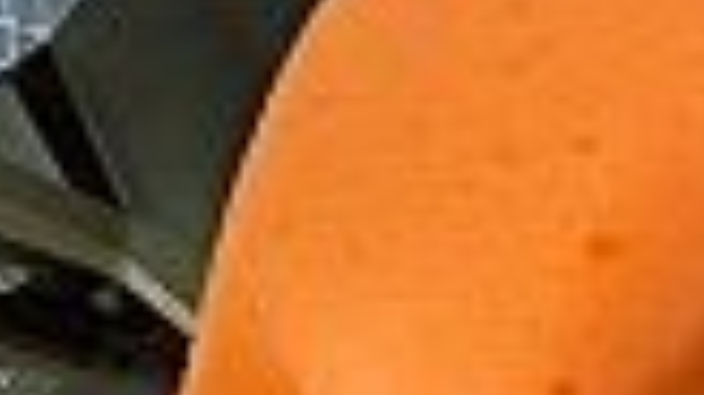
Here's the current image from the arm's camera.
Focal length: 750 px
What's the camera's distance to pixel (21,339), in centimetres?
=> Approximately 29.6 cm.
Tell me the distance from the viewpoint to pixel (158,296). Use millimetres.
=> Looks like 318 mm.
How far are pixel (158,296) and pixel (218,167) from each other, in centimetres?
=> 19.5 cm
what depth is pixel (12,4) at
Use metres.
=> Close to 0.893 m.
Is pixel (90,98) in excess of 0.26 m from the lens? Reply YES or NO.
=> YES
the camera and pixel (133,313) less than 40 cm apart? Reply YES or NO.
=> YES
